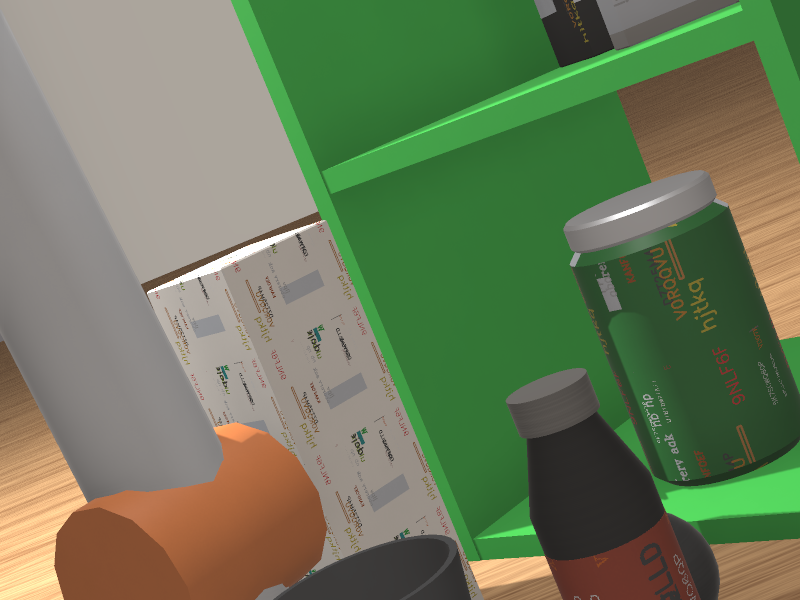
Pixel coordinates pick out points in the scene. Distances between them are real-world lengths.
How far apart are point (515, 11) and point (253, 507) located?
1.332ft

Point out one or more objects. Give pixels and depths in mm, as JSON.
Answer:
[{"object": "bottle", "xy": [594, 499], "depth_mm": 489}]

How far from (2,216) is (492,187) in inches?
13.23

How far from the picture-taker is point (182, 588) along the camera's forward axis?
23.29 inches

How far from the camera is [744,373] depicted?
2.341 feet

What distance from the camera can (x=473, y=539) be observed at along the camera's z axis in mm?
796

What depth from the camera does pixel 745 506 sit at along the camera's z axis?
0.681m

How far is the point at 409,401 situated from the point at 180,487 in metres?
0.198

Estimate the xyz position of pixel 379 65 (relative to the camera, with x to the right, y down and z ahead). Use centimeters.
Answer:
(-1.1, -13.1, 81.4)

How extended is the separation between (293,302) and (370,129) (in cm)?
15.4

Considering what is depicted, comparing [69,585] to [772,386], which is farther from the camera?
[772,386]

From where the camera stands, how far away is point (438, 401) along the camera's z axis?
0.798 meters

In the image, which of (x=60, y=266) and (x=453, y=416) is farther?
(x=453, y=416)

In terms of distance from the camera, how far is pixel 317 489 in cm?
67.5

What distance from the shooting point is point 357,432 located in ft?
2.280

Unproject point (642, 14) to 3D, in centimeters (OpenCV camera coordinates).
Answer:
(12.0, -14.1, 71.9)

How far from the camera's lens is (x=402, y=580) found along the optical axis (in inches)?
22.18

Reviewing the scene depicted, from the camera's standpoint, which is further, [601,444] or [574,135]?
[574,135]
